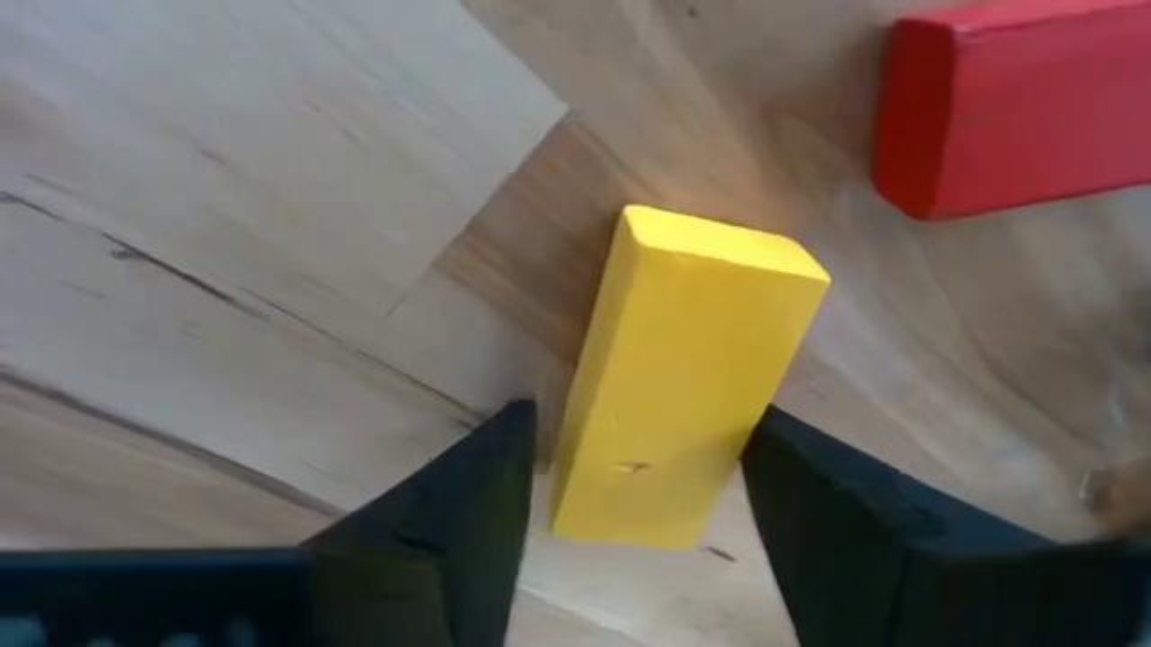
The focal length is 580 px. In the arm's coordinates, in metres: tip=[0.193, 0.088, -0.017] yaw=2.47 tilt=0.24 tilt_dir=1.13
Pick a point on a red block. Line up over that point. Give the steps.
Red block: at (1013, 128)
Going straight down, the gripper lands at: (640, 424)
Offset right in the image ≈ 0.042 m
Offset up in the image ≈ 0.056 m
Image right, in the arm's axes = (cos(yaw), sin(yaw)) = (cos(2.47), sin(2.47)) = (-0.783, 0.622)
Image up, in the arm's axes = (-sin(yaw), cos(yaw)) = (-0.622, -0.783)
Move = offset right * image right + offset up * image up = 0.042 * (-0.783, 0.622) + 0.056 * (-0.622, -0.783) = (-0.068, -0.018) m
New position = tip + move = (0.193, 0.088) + (-0.068, -0.018) = (0.125, 0.070) m
Distance to move = sqrt((-0.068)^2 + (-0.018)^2) = 0.070 m
Already lined up (within 0.02 m)? 0.070 >= 0.02, so no
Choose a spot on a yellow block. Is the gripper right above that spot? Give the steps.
Yellow block: at (713, 288)
Going straight down, the gripper lands at: (640, 424)
Offset right in the image ≈ 0.006 m
Offset up in the image ≈ 0.036 m
Image right, in the arm's axes = (cos(yaw), sin(yaw)) = (cos(2.47), sin(2.47)) = (-0.783, 0.622)
Image up, in the arm's axes = (-sin(yaw), cos(yaw)) = (-0.622, -0.783)
Move = offset right * image right + offset up * image up = 0.006 * (-0.783, 0.622) + 0.036 * (-0.622, -0.783) = (-0.027, -0.024) m
New position = tip + move = (0.193, 0.088) + (-0.027, -0.024) = (0.166, 0.064) m
Distance to move = sqrt((-0.027)^2 + (-0.024)^2) = 0.036 m
Lined up (within 0.02 m)? 0.036 >= 0.02, so no
